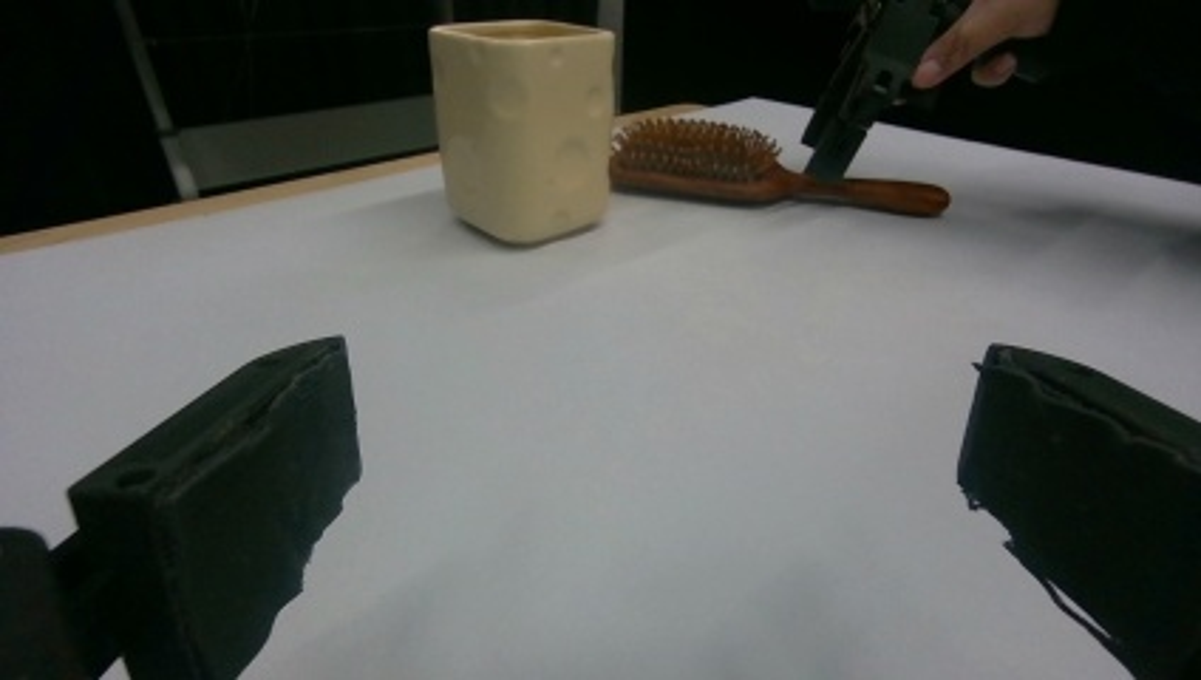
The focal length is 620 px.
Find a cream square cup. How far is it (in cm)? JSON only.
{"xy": [522, 72], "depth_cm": 30.2}
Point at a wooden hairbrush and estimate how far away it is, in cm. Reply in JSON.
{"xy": [681, 157], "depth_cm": 41.7}
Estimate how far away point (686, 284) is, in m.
0.322
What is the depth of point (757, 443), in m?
0.218
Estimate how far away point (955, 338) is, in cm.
28.4
